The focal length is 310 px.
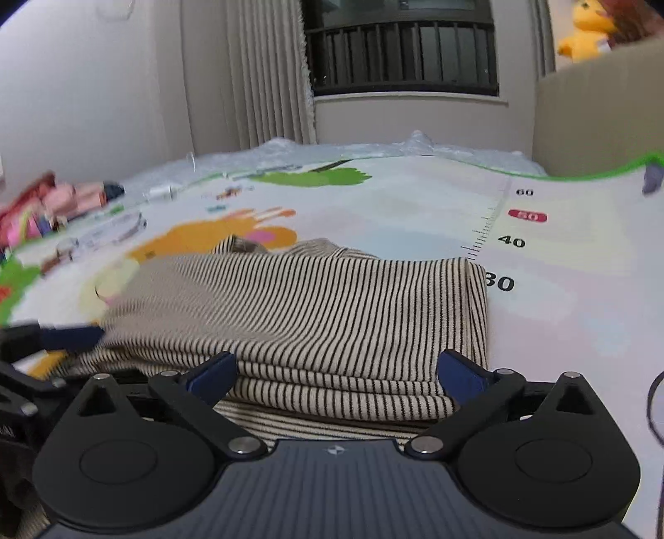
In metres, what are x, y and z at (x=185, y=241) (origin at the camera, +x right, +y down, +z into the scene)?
(-0.190, -0.047, 0.357)

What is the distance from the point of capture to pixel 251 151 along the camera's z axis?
1178 mm

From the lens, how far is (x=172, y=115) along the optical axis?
1604 mm

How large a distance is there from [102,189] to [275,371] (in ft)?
3.584

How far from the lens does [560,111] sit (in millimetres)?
583

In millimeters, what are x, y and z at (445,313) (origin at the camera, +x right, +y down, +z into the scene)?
(62, 20, 166)

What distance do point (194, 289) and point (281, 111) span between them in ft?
7.016

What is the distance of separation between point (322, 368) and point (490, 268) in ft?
0.605

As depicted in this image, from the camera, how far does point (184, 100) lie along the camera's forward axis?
5.401 ft

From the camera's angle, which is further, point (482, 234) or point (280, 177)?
point (280, 177)

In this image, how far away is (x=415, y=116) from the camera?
5.768ft

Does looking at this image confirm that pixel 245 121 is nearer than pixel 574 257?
No

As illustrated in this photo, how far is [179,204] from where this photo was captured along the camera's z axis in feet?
1.839

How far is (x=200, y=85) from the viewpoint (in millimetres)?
1729

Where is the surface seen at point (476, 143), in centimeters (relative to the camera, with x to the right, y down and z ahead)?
(89.0, -85.1, 168.0)

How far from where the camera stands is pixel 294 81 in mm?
1807

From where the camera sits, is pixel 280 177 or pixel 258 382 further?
pixel 280 177

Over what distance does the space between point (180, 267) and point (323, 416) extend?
16.0 centimetres

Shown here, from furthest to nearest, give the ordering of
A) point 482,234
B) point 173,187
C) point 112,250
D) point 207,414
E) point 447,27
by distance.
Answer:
point 447,27 → point 173,187 → point 112,250 → point 482,234 → point 207,414

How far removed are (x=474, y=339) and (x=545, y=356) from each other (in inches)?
2.20

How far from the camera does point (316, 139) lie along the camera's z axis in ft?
6.687

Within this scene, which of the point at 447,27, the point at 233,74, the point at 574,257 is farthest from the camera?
the point at 233,74

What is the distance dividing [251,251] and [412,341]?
16.9 cm
